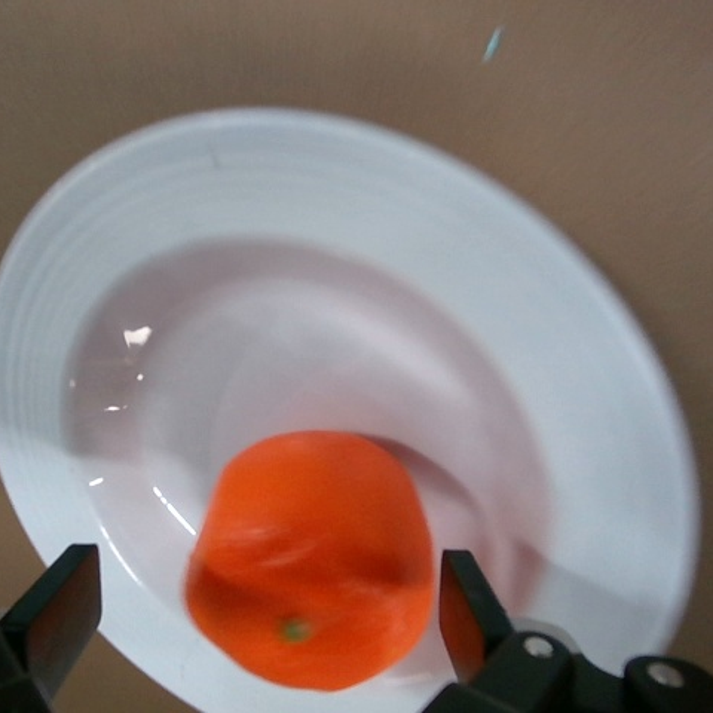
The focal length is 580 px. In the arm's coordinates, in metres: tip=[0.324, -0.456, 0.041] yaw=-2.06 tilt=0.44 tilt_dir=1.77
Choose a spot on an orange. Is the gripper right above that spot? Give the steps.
Orange: at (311, 581)
Where the gripper would land: (271, 580)
Error right in the picture ≈ 0.018 m
Error up in the picture ≈ 0.017 m
Picture right, in the arm's axes = (cos(yaw), sin(yaw)) = (cos(-2.06), sin(-2.06)) = (-0.470, -0.883)
Picture up, in the arm's axes = (-sin(yaw), cos(yaw)) = (0.883, -0.470)
Move = error right × picture right + error up × picture up = 0.018 × (-0.470, -0.883) + 0.017 × (0.883, -0.470) = (0.007, -0.024) m
New position = tip + move = (0.324, -0.456) + (0.007, -0.024) = (0.331, -0.480) m
Length of the move = √(0.007² + (-0.024)²) = 0.025 m
Lined up (within 0.02 m)? 0.025 ≥ 0.02, so no
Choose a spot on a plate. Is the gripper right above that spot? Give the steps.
Plate: at (571, 342)
Where the gripper would land: (271, 580)
Error right in the picture ≈ 0.070 m
Error up in the picture ≈ 0.073 m
Picture right, in the arm's axes = (cos(yaw), sin(yaw)) = (cos(-2.06), sin(-2.06)) = (-0.470, -0.883)
Picture up, in the arm's axes = (-sin(yaw), cos(yaw)) = (0.883, -0.470)
Move = error right × picture right + error up × picture up = 0.070 × (-0.470, -0.883) + 0.073 × (0.883, -0.470) = (0.032, -0.096) m
New position = tip + move = (0.324, -0.456) + (0.032, -0.096) = (0.356, -0.552) m
Length of the move = √(0.032² + (-0.096)²) = 0.101 m
Lined up (within 0.02 m)? 0.101 ≥ 0.02, so no
